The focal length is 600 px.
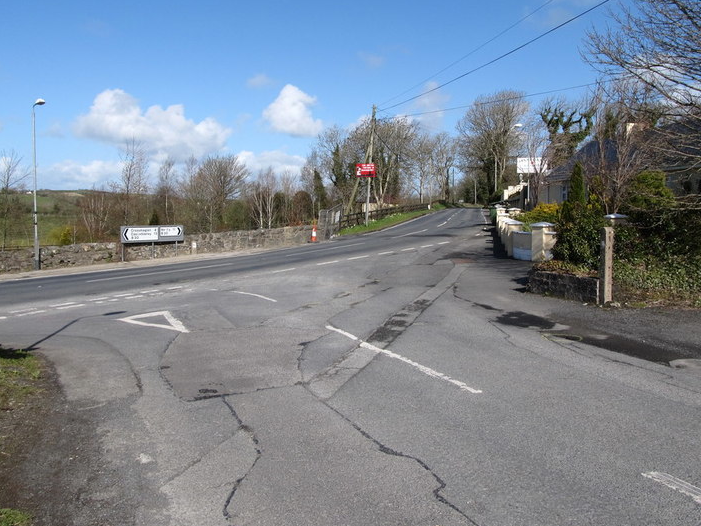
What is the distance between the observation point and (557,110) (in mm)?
62164

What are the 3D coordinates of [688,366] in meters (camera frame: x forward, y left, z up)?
(7.72, -4.35, -1.33)

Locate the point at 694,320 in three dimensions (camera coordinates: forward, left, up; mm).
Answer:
(10331, -5931, -988)

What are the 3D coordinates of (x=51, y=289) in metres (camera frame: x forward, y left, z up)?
(19.88, 9.96, -0.88)

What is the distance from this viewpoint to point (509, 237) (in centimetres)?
2305

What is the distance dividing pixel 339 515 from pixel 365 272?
16765mm

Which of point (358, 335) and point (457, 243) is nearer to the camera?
point (358, 335)

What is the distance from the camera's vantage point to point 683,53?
12604mm

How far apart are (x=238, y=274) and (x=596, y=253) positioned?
12814 millimetres

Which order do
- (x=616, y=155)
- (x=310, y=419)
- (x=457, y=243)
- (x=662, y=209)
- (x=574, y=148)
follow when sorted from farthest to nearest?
(x=574, y=148), (x=457, y=243), (x=616, y=155), (x=662, y=209), (x=310, y=419)

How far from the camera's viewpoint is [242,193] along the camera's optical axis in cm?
5808

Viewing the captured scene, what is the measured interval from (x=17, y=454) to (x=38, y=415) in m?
1.09

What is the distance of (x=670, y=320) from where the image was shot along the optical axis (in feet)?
34.3

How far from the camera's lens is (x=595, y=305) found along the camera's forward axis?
479 inches

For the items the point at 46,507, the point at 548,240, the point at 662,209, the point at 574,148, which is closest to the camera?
the point at 46,507

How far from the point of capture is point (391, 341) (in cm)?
971

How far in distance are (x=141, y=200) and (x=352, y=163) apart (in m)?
37.3

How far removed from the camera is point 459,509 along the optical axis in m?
4.02

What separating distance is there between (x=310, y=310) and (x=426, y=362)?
18.0ft

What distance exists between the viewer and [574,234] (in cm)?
1453

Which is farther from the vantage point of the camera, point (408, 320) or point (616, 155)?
point (616, 155)

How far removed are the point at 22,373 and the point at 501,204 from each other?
205 ft

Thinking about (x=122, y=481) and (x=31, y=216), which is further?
(x=31, y=216)
